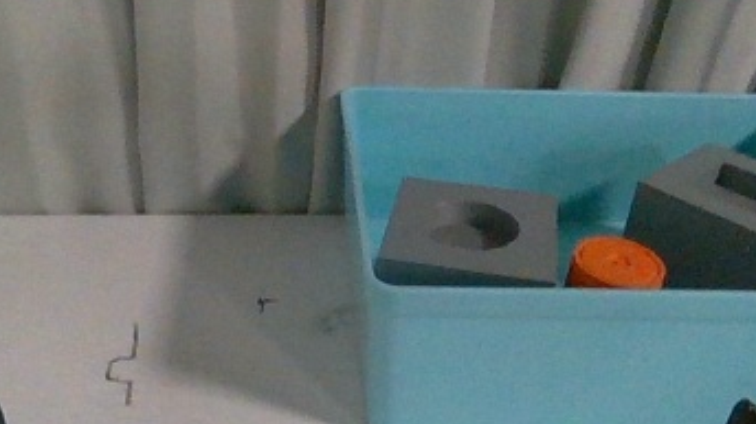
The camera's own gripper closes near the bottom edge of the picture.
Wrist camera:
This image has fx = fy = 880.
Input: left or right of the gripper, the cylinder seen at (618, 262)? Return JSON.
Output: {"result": "right"}
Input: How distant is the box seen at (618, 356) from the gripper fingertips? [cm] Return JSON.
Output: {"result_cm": 35.6}
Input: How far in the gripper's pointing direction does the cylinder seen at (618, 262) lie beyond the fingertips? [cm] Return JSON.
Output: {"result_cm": 32.2}
